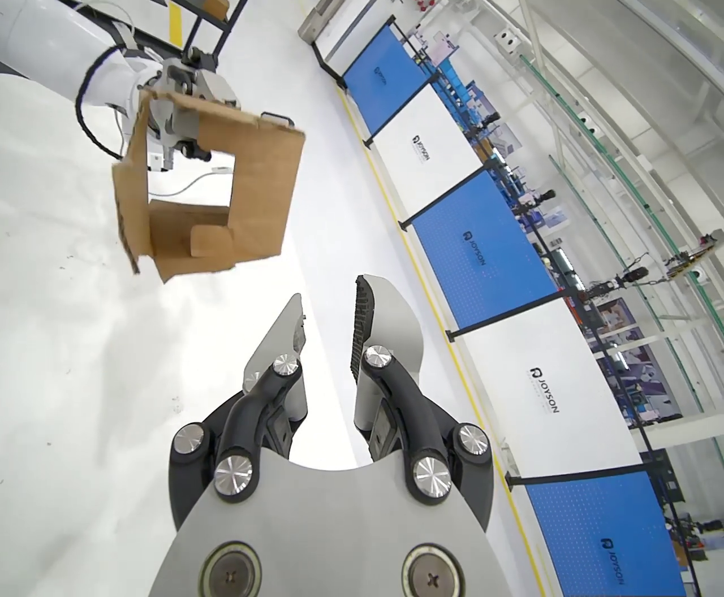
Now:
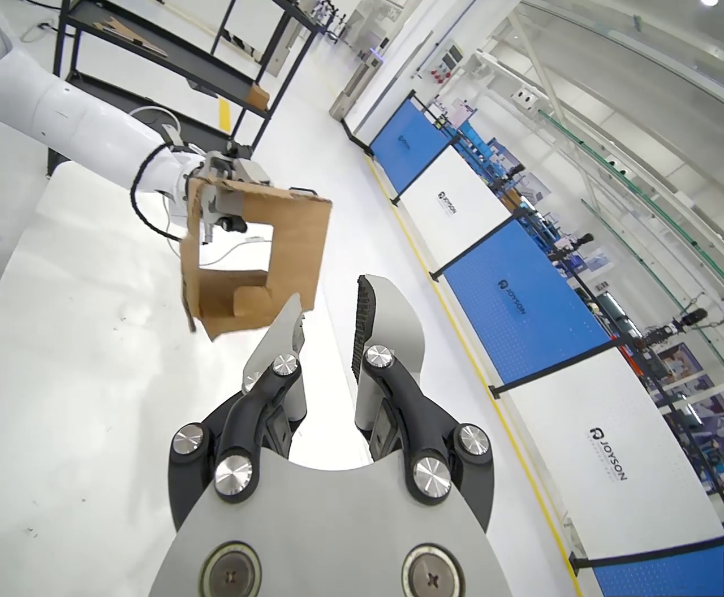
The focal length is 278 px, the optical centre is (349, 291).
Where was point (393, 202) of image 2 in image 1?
[366, 144]
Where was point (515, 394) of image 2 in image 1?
[468, 338]
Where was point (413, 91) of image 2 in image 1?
[392, 17]
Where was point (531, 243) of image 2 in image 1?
[499, 196]
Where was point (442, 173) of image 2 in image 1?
[418, 114]
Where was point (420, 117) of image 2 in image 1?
[399, 48]
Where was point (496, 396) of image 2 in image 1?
[452, 339]
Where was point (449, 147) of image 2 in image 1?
[427, 86]
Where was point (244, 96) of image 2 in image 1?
[200, 3]
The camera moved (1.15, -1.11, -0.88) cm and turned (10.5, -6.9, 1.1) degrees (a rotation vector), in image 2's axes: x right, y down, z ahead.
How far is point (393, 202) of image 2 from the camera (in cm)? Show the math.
Same point in image 1: (366, 144)
Lens distortion: small
With the camera's turn undone = (366, 144) rotated by (-10.5, 6.9, -1.1) degrees = (395, 202)
Disparity in x = 395 - 393 = 2 px, too small to triangulate
Depth ~ 338.4 cm
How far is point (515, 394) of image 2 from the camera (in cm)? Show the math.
Same point in image 1: (468, 338)
Lens distortion: small
With the camera's turn undone = (468, 338) rotated by (-10.5, 6.9, -1.1) degrees = (519, 395)
Disparity in x = 519 - 515 = 4 px, too small to triangulate
Depth ~ 239.9 cm
